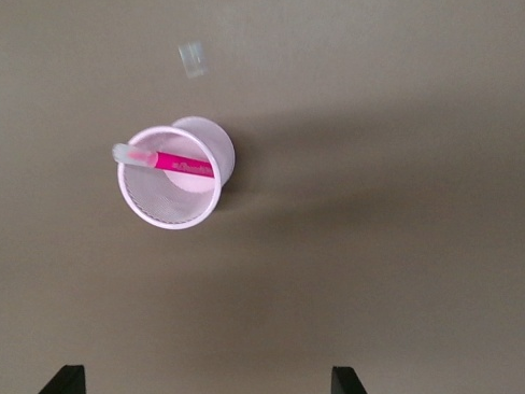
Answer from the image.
Give the two-axis move, ignoring depth, that centers the gripper on the pink marker. [meters] Number only. Positive means right and up.

[-0.076, +0.098]

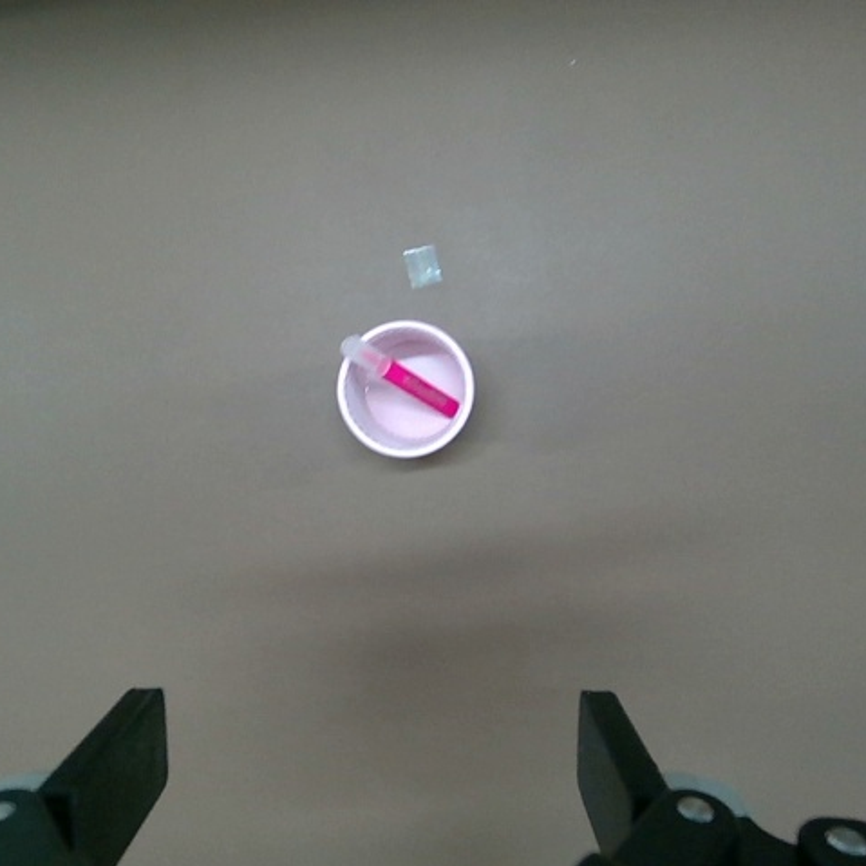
Give the two-axis move, ignoring depth, that centers the gripper on the pink marker. [meters] Number only. Positive means right and up.

[-0.032, +0.097]

